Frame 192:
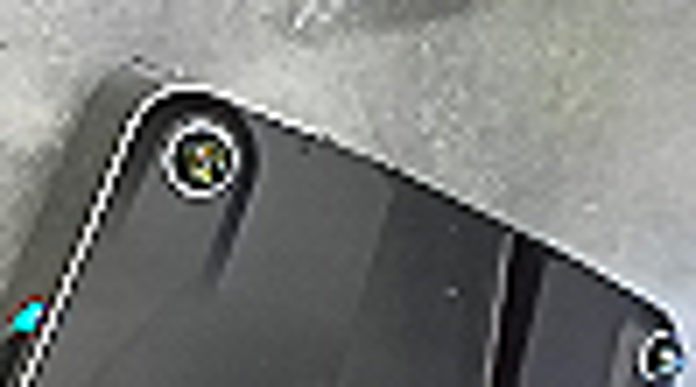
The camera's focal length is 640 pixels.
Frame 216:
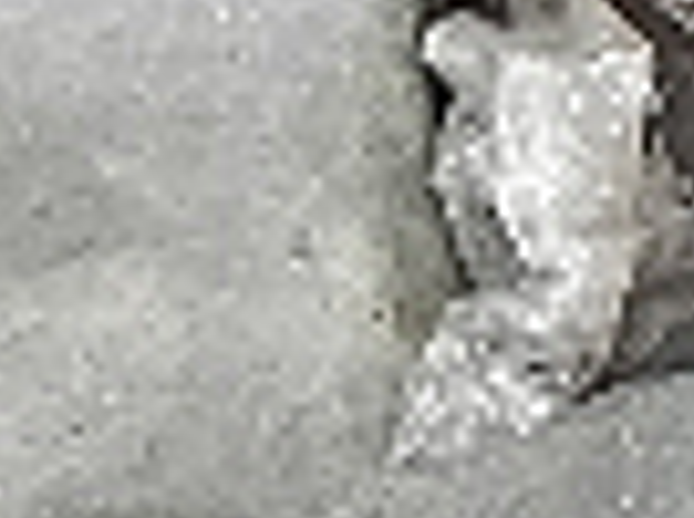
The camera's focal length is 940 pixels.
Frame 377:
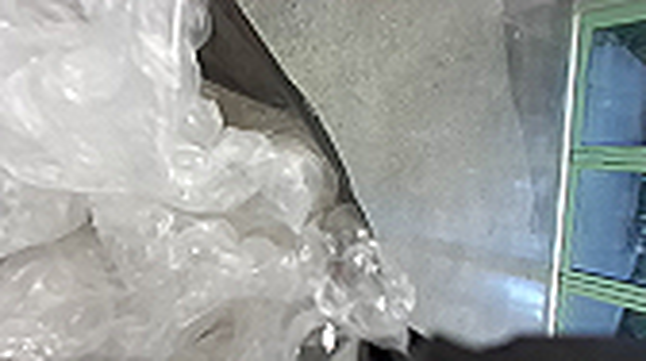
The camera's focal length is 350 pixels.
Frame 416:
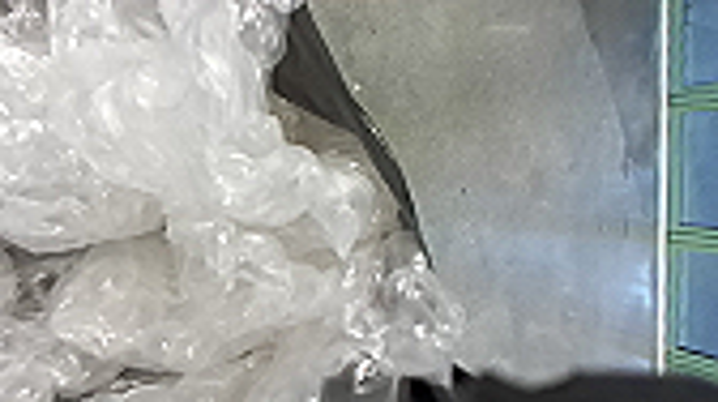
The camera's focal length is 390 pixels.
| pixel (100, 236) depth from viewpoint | 152 millimeters |
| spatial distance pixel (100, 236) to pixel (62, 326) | 36 millimeters |
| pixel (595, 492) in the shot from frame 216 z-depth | 715 millimeters |
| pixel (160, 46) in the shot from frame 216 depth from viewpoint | 610 millimeters |
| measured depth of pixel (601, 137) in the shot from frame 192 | 1091 millimeters |
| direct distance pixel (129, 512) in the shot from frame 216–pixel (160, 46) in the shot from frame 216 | 291 millimeters |
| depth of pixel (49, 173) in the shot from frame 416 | 133 millimeters |
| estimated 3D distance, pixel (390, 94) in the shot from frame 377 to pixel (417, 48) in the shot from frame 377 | 212 millimeters |
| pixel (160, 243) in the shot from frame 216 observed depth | 613 millimeters |
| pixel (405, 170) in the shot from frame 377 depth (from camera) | 1160 millimeters |
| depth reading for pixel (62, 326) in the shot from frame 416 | 146 millimeters |
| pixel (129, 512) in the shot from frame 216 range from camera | 613 millimeters |
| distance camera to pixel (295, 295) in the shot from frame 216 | 637 millimeters |
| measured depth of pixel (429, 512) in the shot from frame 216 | 672 millimeters |
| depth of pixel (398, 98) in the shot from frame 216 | 653 millimeters |
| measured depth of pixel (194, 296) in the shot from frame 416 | 149 millimeters |
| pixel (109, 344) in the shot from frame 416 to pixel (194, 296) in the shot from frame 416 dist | 35 millimeters |
